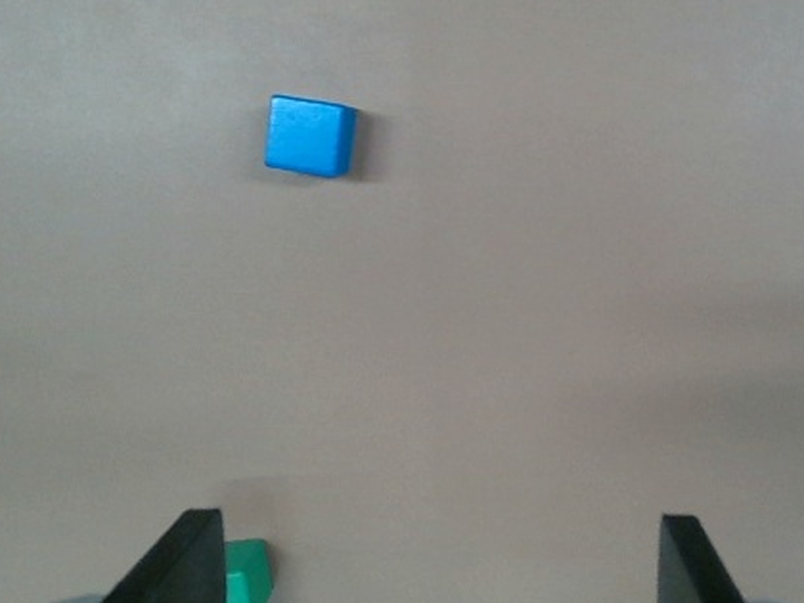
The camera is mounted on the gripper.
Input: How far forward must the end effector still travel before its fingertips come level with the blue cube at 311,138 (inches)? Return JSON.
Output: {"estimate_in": 13.9}
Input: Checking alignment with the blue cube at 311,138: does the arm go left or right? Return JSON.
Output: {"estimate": "left"}
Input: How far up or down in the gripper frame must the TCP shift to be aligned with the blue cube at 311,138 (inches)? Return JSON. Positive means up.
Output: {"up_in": 4.1}
